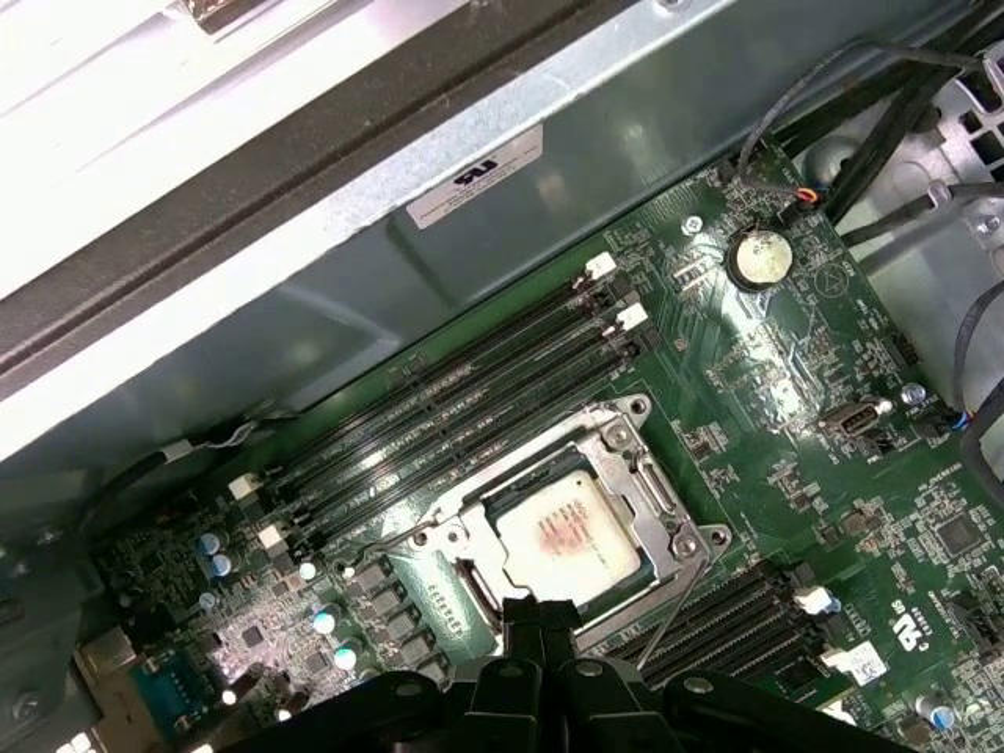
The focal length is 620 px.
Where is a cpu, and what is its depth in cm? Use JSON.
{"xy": [557, 542], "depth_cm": 22.1}
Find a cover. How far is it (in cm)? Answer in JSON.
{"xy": [642, 479], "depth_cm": 22.1}
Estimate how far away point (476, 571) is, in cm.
22.5
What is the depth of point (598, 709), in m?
0.10
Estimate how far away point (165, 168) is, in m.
0.26
